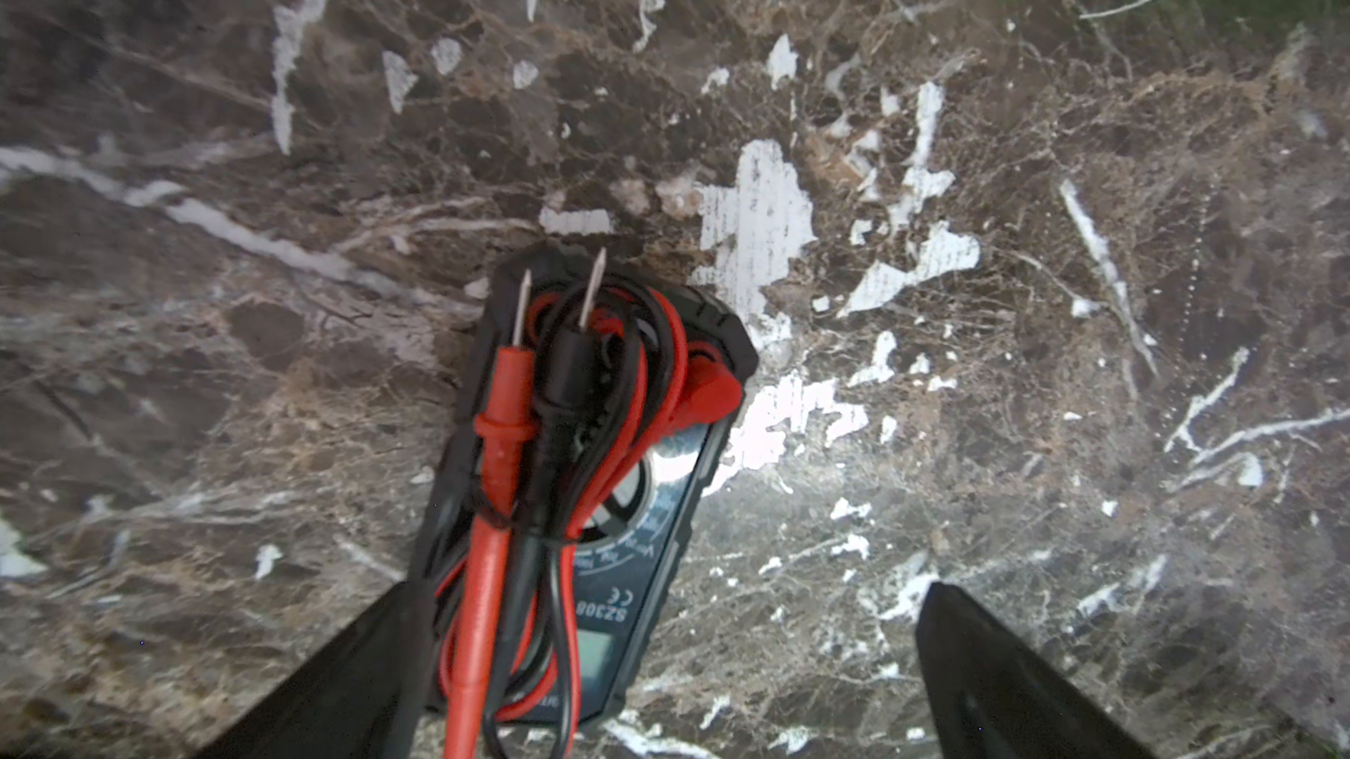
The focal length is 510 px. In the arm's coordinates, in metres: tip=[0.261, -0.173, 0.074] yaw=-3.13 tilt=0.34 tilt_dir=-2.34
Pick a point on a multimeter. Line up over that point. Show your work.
Multimeter: at (594, 577)
Going straight down, the gripper lands at: (642, 507)
Error right in the image ≈ -0.012 m
Error up in the image ≈ -0.018 m
Image right, in the arm's axes = (cos(yaw), sin(yaw)) = (cos(-3.13), sin(-3.13)) = (-1.000, -0.012)
Image up, in the arm's axes = (-sin(yaw), cos(yaw)) = (0.012, -1.000)
Move = error right · image right + error up · image up = -0.012 · (-1.000, -0.012) + (-0.018) · (0.012, -1.000) = (0.012, 0.018) m
Target = tip + move = (0.261, -0.173) + (0.012, 0.018) = (0.273, -0.155) m
Length of the move = √(0.012² + 0.018²) = 0.022 m
Already lined up (within 0.02 m)? 0.022 ≥ 0.02, so no
